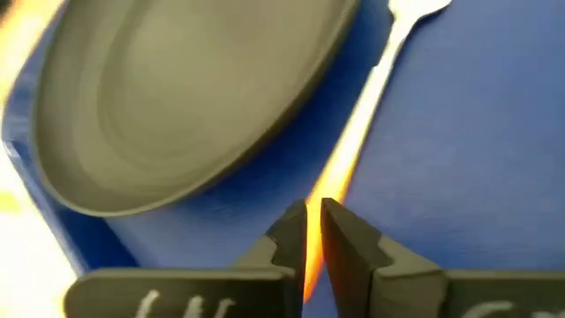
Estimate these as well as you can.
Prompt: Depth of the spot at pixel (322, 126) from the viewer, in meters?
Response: 0.14 meters.

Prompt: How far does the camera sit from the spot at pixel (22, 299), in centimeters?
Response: 21 centimeters.

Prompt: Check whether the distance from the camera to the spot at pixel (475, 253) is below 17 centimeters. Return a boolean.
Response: True

